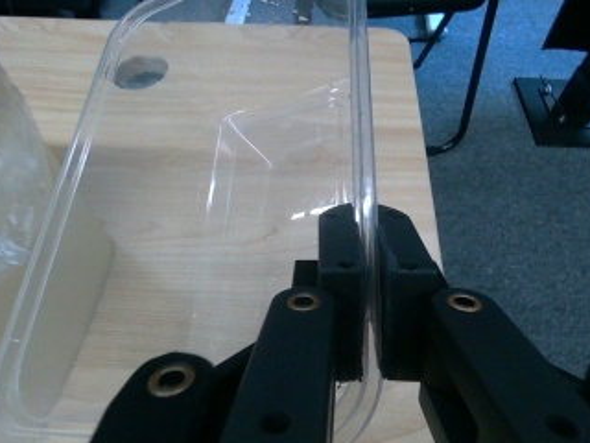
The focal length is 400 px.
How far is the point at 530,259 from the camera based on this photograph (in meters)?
0.930

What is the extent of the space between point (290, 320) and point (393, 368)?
28 mm

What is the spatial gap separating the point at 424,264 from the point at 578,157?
1.309 metres

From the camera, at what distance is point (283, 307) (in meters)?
0.071

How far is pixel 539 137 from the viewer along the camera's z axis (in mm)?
1125

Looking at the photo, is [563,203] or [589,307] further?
[563,203]

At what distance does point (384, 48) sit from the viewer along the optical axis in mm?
385

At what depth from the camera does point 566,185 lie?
1.048m

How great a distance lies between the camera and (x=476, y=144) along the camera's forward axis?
1.145m

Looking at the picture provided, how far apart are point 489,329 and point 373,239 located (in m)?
0.035

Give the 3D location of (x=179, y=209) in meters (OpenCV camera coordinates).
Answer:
(-0.078, -0.008, 0.278)

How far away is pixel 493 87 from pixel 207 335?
136.8 centimetres

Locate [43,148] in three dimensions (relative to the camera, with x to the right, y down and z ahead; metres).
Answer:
(-0.109, -0.032, 0.180)

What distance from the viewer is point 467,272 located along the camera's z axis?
92.0 centimetres

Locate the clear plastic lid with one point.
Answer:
(198, 213)

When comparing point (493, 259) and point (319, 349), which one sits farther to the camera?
point (493, 259)

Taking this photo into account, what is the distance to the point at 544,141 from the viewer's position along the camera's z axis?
1.118 m

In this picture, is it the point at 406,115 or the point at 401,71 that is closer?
the point at 406,115
